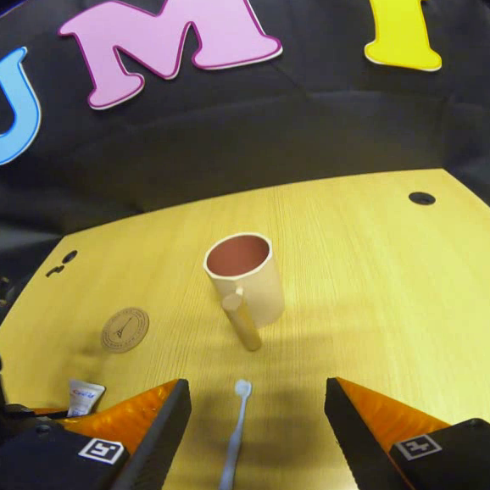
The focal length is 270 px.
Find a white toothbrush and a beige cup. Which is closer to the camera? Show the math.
White toothbrush: pixel (242, 388), depth ≈ 26.0 cm
Beige cup: pixel (238, 261), depth ≈ 32.8 cm
Comparison: 26.0 < 32.8
Answer: white toothbrush
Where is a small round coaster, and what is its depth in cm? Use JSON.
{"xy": [129, 323], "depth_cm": 37.9}
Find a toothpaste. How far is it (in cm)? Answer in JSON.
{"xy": [87, 391], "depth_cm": 28.4}
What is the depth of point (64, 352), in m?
0.359
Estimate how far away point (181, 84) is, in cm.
36.6
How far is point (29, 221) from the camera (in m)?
0.608
